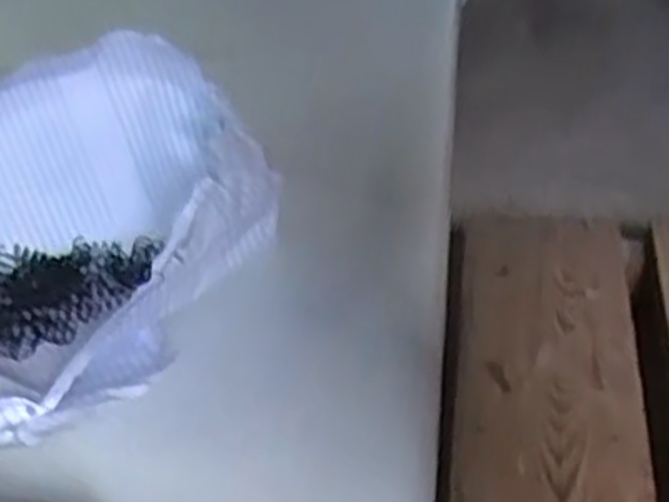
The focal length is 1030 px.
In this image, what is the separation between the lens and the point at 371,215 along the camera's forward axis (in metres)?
0.716

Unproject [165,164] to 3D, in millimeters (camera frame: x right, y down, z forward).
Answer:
(-113, -58, 688)

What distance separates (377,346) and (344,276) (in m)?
0.071

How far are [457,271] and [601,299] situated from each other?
223mm

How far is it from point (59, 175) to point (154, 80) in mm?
88

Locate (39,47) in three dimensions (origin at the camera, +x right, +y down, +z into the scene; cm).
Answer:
(-36.9, -25.5, 127.2)

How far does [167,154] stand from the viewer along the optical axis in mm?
686

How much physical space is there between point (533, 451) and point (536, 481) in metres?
0.044

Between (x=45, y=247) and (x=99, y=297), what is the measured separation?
2.53 inches

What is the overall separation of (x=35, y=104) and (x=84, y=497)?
265 millimetres

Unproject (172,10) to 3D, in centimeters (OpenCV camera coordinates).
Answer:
(-24.6, -36.5, 156.3)

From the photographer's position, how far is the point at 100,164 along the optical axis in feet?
2.190

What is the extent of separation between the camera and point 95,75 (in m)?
0.653

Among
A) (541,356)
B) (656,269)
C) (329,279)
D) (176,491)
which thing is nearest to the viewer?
(176,491)

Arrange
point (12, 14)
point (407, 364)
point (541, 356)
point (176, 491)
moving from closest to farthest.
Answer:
point (176, 491) → point (407, 364) → point (12, 14) → point (541, 356)

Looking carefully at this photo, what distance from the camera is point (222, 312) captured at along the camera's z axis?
0.589m

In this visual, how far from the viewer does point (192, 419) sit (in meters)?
0.533

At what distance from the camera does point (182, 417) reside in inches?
20.93

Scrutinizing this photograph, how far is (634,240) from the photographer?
1.751m

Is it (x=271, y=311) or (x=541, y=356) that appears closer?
(x=271, y=311)

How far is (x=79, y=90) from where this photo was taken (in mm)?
651

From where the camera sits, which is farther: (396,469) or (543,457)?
(543,457)
